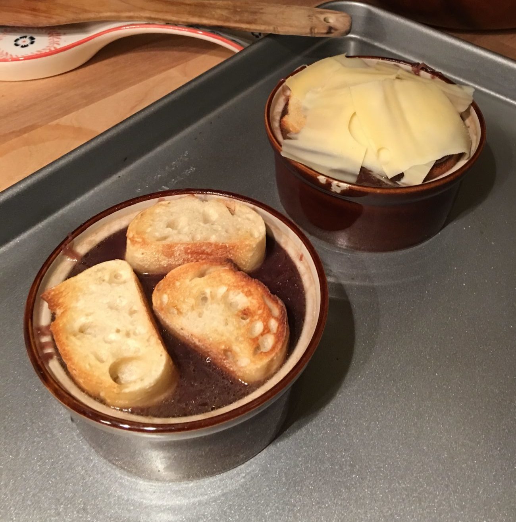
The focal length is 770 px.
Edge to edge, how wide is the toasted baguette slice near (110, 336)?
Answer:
37mm
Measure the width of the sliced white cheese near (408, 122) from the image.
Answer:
62mm
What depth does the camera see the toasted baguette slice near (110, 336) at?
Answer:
296mm
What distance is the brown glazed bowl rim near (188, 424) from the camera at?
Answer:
273mm
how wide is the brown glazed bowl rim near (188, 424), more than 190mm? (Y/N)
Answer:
N
